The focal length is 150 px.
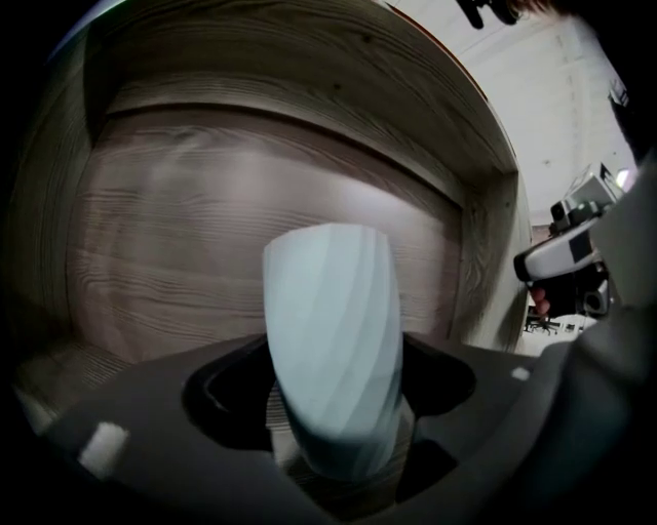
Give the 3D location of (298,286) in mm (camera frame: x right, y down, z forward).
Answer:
(-12, 9, 58)

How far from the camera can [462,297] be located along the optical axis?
0.242 m

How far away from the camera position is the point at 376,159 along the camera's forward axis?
16.9 cm

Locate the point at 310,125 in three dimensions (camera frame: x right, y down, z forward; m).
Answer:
(-0.022, -0.144, 0.131)

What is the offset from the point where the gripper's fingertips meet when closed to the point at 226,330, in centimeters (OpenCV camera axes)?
(-10.0, 0.8, 0.5)

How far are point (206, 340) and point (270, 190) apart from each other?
0.148 meters

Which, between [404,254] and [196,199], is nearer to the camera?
[196,199]

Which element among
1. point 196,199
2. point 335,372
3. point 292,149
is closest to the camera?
point 335,372

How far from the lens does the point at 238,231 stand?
0.118 meters

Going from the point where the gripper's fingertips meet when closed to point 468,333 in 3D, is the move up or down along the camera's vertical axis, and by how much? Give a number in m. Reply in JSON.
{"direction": "down", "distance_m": 0.081}

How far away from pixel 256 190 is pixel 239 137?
0.059 metres

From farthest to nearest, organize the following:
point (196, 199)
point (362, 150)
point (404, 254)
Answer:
point (404, 254), point (362, 150), point (196, 199)

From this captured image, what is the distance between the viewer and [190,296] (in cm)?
10.3

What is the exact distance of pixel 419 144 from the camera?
178 millimetres

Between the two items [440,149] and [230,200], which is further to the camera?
[440,149]

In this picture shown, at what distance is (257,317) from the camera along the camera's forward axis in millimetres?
126

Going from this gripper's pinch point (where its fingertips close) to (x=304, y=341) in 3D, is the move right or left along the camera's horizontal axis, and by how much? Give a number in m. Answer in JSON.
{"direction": "left", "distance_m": 0.018}

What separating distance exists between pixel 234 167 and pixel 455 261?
1.180 feet

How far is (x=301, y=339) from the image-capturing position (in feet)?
0.179

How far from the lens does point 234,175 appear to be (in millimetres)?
113

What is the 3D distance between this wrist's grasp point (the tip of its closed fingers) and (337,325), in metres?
0.065

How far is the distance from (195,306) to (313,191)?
0.491 feet

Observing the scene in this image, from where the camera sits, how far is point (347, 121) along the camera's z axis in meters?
0.139

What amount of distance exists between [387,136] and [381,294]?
0.676 feet

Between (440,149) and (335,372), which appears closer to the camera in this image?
(335,372)

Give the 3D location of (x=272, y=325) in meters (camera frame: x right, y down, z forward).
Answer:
(-0.026, 0.029, 0.064)

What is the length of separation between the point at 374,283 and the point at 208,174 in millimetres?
156
